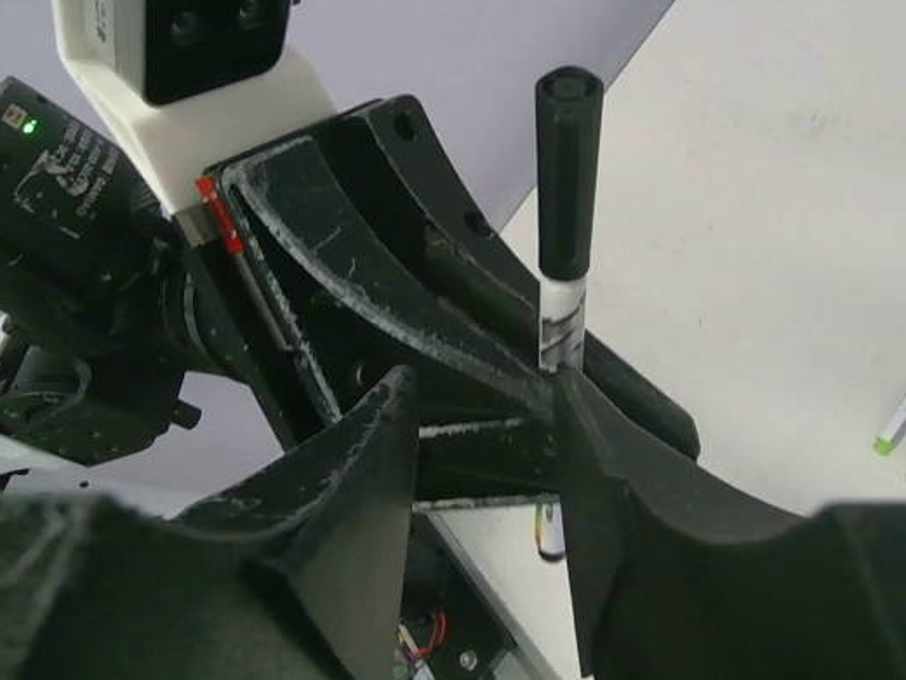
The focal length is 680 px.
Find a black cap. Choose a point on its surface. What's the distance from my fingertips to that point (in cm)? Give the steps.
Where the fingertips would meet: at (486, 380), depth ≈ 14.9 cm
Black cap: at (569, 94), depth ≈ 12.0 cm
Ahead = object depth - fingertip depth = 12.0 - 14.9 = -2.9 cm
Right of the fingertips ≈ 1.5 cm
Down from the fingertips ≈ -5.4 cm
Distance = √(ahead² + right² + down²) = √((-2.9)² + 1.5² + (-5.4)²) = 6.3 cm
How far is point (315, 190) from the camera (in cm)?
16.1
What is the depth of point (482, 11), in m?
0.75
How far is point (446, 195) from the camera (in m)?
0.18
